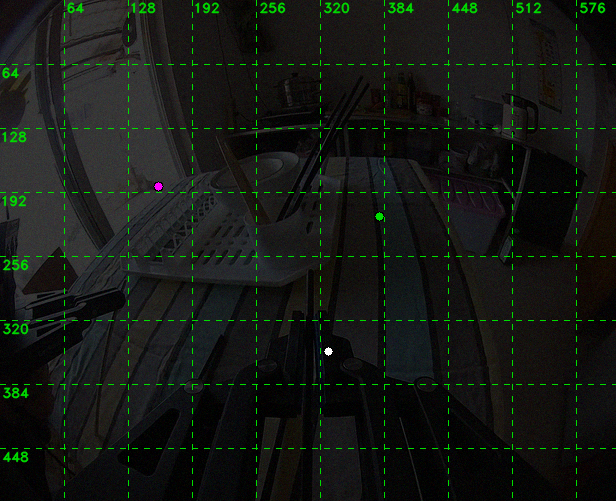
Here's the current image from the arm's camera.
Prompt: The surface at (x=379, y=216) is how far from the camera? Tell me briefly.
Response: The surface at (x=379, y=216) sits 35.3 cm from the camera.

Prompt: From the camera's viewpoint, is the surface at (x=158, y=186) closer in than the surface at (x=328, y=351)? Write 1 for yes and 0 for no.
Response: 0

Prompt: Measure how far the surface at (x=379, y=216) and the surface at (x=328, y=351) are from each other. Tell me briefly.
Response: distance from the surface at (x=379, y=216) to the surface at (x=328, y=351) is roughly 30.5 cm

